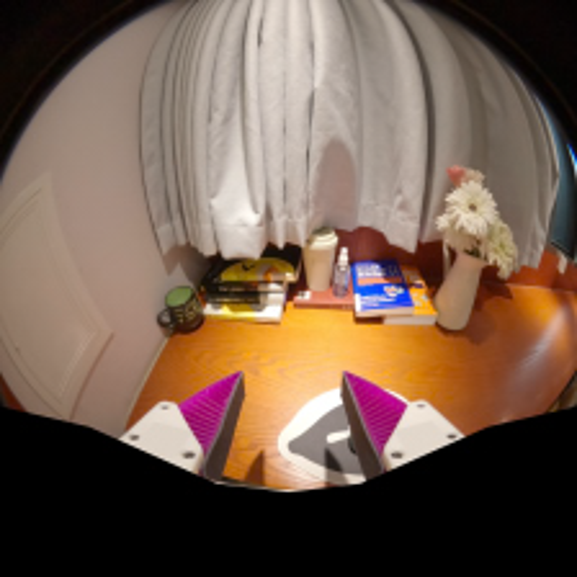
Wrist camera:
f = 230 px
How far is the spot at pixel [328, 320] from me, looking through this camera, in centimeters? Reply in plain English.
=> The spot at pixel [328, 320] appears at a camera distance of 56 cm.
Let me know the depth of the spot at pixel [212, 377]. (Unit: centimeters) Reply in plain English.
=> The camera is separated from the spot at pixel [212, 377] by 44 cm.
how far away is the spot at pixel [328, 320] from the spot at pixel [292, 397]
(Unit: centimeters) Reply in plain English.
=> The Euclidean distance from the spot at pixel [292, 397] to the spot at pixel [328, 320] measures 22 cm.
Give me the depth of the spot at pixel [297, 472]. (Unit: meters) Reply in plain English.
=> From the viewpoint of this photo, the spot at pixel [297, 472] is 0.28 m away.
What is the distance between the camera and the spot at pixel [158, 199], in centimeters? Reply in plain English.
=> Along the camera's viewing axis, the spot at pixel [158, 199] is 44 cm out.
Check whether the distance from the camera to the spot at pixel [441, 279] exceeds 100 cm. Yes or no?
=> No
